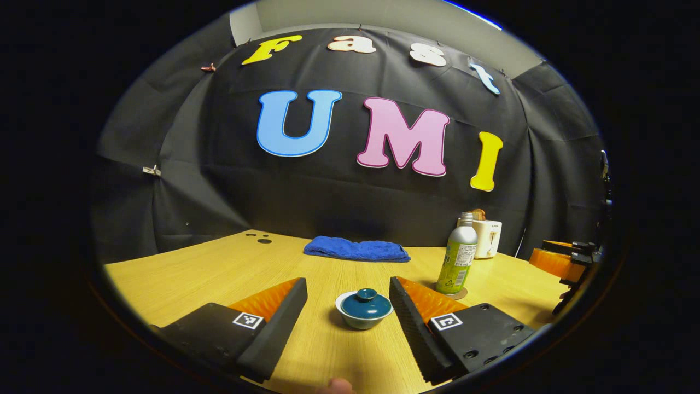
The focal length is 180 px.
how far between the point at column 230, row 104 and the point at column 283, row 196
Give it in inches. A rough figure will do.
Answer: 23 inches.
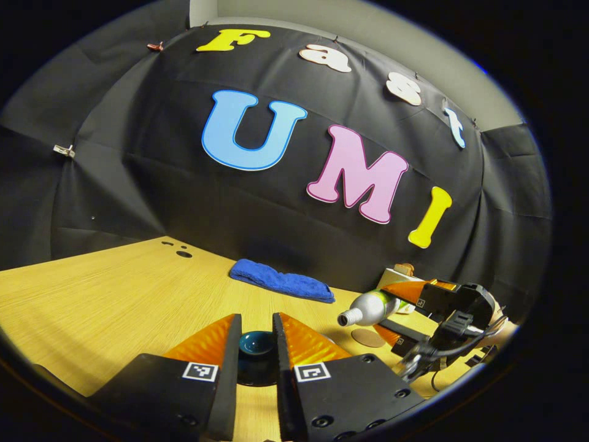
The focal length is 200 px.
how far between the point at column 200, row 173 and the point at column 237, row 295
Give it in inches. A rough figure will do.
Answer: 19 inches.
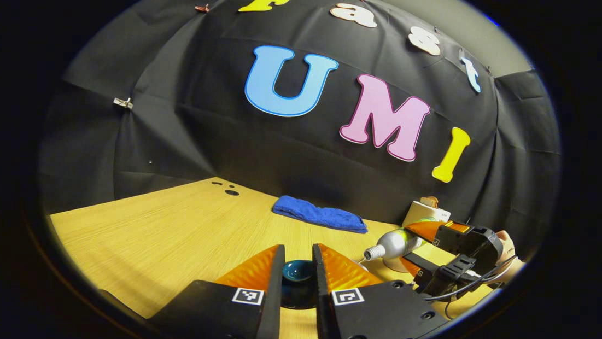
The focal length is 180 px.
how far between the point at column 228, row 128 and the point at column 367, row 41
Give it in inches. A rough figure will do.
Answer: 32 inches.
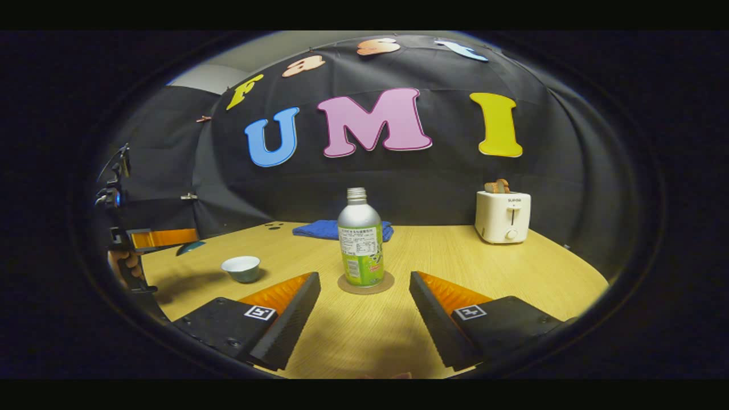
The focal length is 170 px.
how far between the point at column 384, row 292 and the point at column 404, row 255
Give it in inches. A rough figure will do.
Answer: 6 inches.
